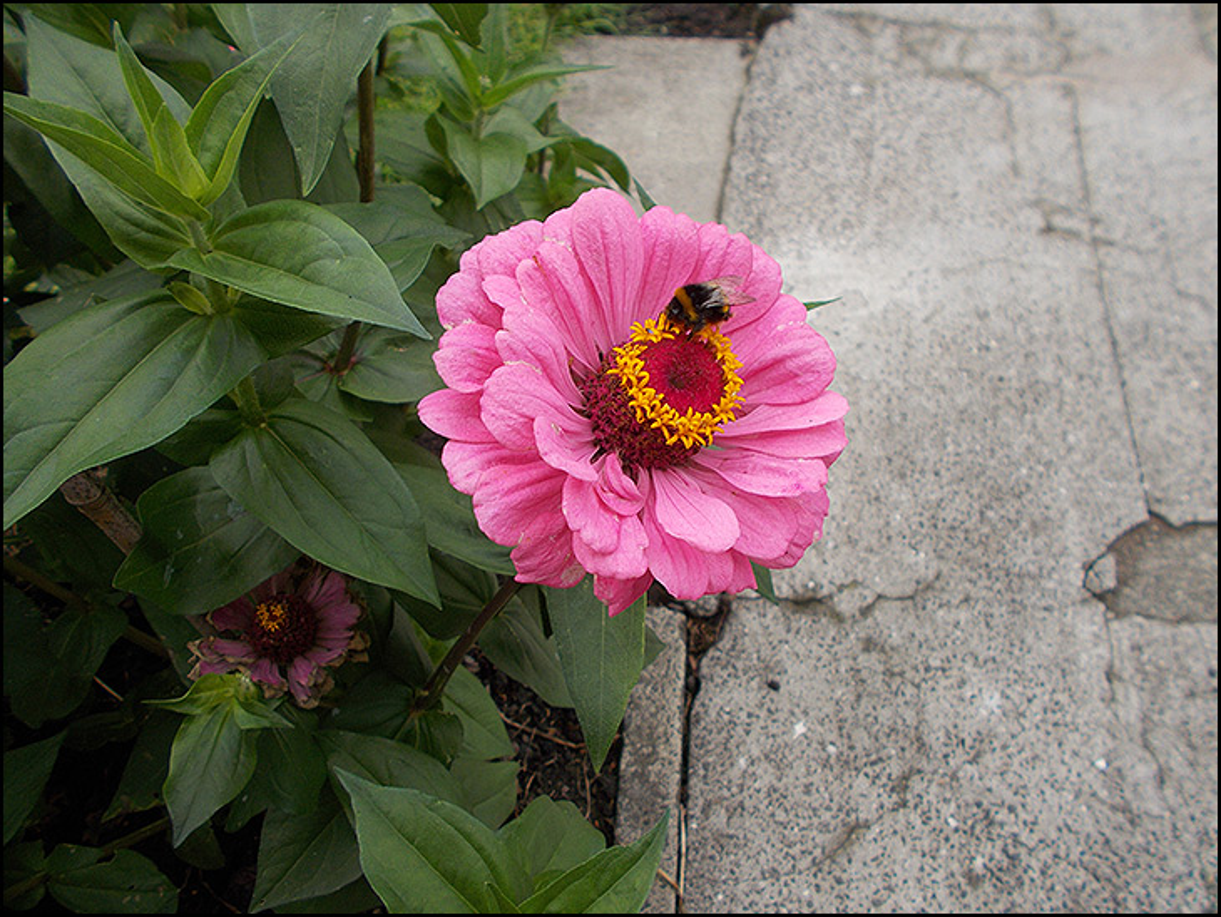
How broad is the pink zinnia flower at (634,404)?
97 mm
is the yellow stamen ring at (656,402) thinner than 70 mm across
(Y/N)
Y
Hey, which is nearer the camera, the green stem at (365,191) or the green leaf at (301,265)?
The green leaf
